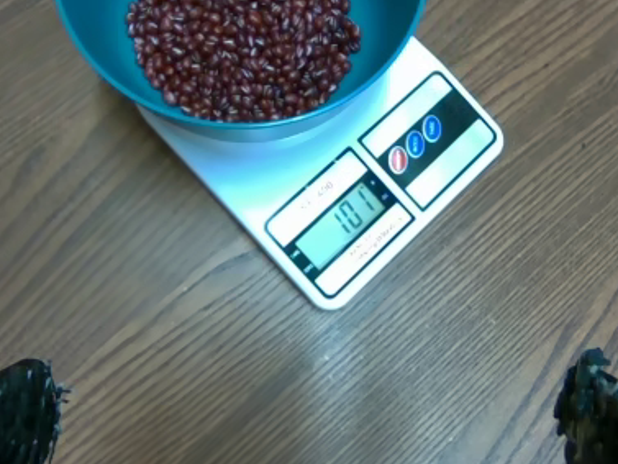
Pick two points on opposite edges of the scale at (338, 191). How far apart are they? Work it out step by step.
Real span ~ 15.1 cm
Edges: (234, 215), (422, 44)
Span in pixels = sqrt((422 - 234)**2 + (215 - 44)**2) = 254 px
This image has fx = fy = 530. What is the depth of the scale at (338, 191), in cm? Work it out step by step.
Distance from the camera = focal length * real span / span in pixels = 530 * 15.1 / 254 = 31.5 cm
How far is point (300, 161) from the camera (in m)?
0.297
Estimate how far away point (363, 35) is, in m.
0.294
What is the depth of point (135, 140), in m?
0.317
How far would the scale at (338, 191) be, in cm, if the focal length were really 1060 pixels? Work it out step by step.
Distance from the camera = focal length * real span / span in pixels = 1060 * 15.1 / 254 = 63.0 cm
